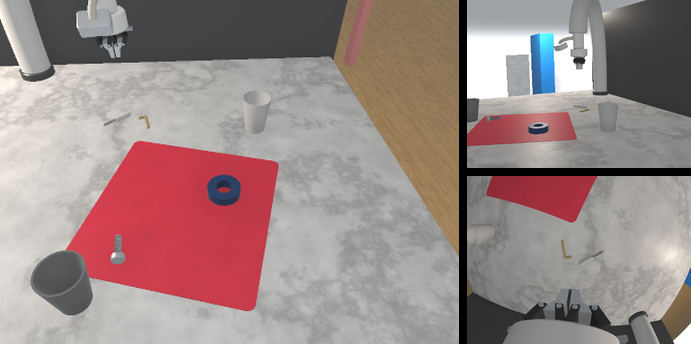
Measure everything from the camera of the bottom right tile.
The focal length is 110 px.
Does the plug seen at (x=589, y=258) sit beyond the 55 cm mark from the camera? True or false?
False.
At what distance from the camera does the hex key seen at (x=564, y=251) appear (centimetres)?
Its depth is about 27 cm.
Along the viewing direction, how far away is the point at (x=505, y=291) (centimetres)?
35 cm.
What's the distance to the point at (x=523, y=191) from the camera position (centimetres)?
The camera is 21 cm from the point at (x=523, y=191).
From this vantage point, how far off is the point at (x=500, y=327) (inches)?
Approximately 11 in.
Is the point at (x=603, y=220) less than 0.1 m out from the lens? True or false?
False.
